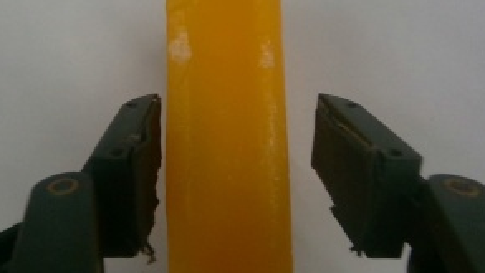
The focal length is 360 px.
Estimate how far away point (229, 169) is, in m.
0.081
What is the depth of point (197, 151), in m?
0.082
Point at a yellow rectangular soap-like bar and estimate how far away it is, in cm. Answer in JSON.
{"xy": [229, 215], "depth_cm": 8.0}
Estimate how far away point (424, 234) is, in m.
0.066
